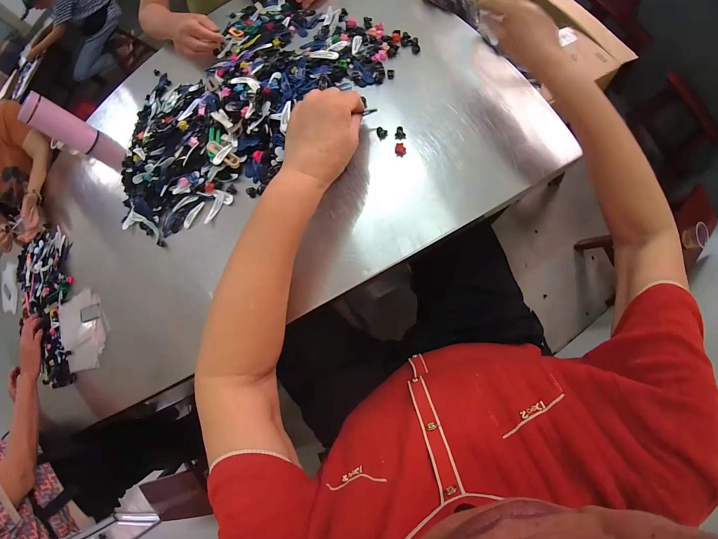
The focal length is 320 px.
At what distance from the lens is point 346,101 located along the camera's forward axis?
0.30 m

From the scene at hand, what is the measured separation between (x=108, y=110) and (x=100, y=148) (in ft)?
0.38

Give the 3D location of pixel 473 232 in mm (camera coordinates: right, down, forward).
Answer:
(186, -59, 488)

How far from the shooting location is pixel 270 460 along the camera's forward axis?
22.1cm

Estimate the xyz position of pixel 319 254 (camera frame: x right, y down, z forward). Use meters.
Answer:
(-0.046, -0.017, 0.370)

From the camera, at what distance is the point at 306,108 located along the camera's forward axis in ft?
0.97

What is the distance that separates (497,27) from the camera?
0.26 m

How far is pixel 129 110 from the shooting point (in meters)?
0.47

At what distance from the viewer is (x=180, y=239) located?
0.41 m

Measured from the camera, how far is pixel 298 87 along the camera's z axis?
0.38 m

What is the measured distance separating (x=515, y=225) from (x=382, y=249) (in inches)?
39.41

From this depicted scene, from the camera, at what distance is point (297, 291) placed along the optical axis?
37.0 cm

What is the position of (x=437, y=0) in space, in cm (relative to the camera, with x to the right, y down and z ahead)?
(13.7, -46.2, 38.1)

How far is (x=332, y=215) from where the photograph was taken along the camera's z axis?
0.38 m
